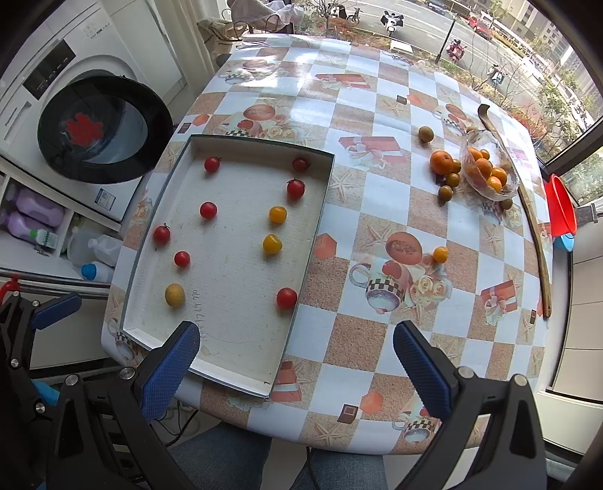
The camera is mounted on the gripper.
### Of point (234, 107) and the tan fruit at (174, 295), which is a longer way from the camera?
point (234, 107)

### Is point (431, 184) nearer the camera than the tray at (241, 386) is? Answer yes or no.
No

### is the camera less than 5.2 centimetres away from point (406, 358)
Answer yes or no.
No

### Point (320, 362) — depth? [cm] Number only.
24.9

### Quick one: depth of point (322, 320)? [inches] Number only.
10.2

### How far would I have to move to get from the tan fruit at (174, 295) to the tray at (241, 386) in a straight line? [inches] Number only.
5.0

